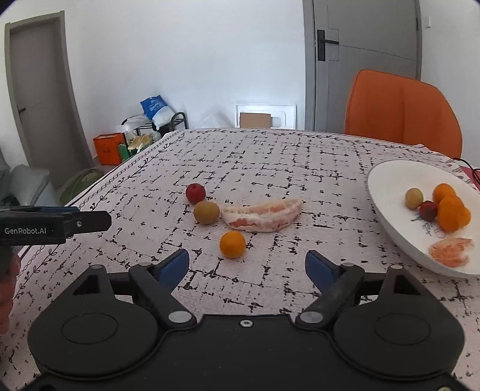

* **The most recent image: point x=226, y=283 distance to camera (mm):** 178
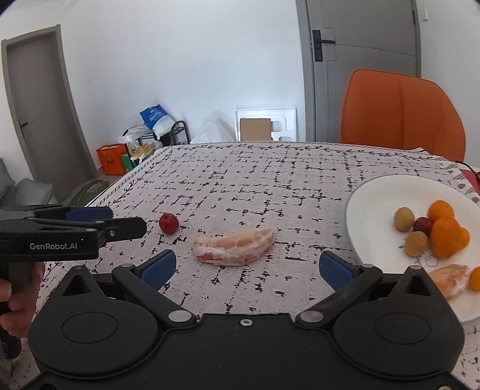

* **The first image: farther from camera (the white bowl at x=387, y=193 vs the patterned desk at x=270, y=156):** patterned desk
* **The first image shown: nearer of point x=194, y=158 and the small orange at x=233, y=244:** small orange at x=233, y=244
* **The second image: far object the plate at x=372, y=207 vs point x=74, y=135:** point x=74, y=135
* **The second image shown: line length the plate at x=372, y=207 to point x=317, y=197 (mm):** 76
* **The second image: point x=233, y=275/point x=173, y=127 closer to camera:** point x=233, y=275
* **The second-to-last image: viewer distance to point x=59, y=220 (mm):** 118
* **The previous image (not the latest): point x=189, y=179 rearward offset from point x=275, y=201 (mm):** 75
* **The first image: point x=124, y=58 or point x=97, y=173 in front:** point x=124, y=58
